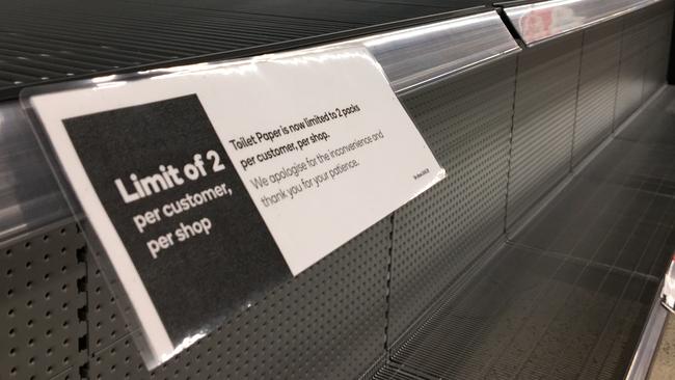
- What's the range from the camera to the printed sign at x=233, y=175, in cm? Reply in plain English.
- The z-distance from the camera to the printed sign at x=233, y=175 is 42.2 cm.
